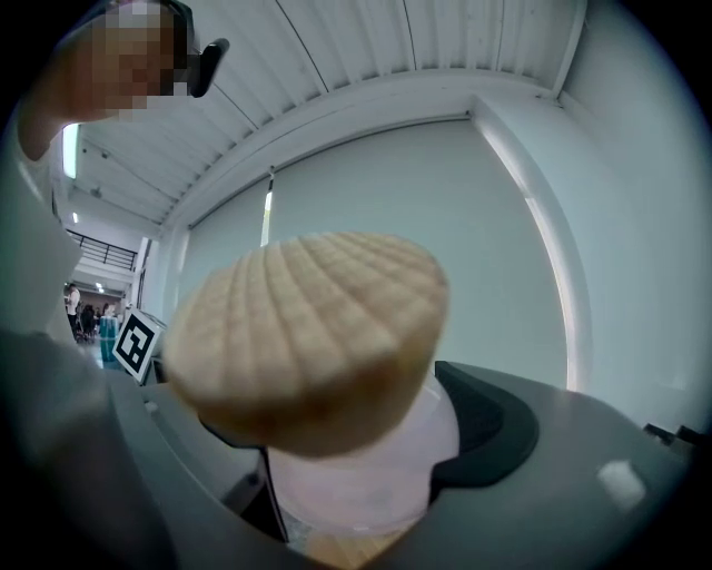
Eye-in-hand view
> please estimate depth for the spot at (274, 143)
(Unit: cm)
Roughly 105.3 centimetres from the viewpoint.
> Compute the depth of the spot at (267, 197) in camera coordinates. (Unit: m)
I'd say 1.223 metres.
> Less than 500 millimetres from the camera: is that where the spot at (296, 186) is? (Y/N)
N
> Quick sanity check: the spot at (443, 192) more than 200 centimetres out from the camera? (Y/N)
N
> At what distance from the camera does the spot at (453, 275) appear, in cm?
Around 71.7 centimetres.
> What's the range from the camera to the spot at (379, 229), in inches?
Close to 33.9 inches.
